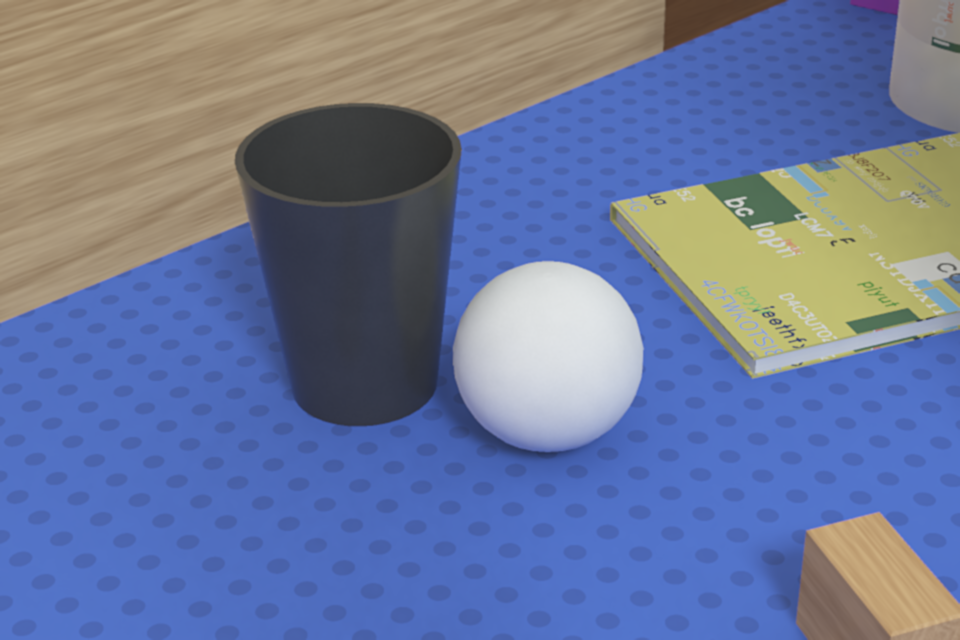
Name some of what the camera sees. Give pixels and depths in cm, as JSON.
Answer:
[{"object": "ball", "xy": [548, 356], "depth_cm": 55.7}]

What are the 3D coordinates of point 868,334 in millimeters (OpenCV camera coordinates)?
(150, 6, 646)

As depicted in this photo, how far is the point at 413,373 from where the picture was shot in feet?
1.994

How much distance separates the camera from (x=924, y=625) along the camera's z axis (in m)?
0.465

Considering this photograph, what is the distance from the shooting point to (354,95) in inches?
44.08

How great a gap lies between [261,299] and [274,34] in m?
0.405

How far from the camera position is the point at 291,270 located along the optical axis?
0.575m

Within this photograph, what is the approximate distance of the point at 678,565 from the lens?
54.6 centimetres

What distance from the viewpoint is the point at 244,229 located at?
0.739m

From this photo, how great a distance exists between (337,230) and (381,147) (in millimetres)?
72

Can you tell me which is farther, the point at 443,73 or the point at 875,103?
the point at 443,73

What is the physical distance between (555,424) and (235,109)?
0.550 metres

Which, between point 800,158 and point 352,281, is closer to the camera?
point 352,281

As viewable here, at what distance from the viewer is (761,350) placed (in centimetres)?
63.4

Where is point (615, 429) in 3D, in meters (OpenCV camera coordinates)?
(0.049, 0.040, 0.609)

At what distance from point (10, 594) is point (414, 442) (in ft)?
0.491

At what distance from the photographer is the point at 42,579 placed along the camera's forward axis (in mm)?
547

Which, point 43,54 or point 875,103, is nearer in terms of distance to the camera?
point 875,103
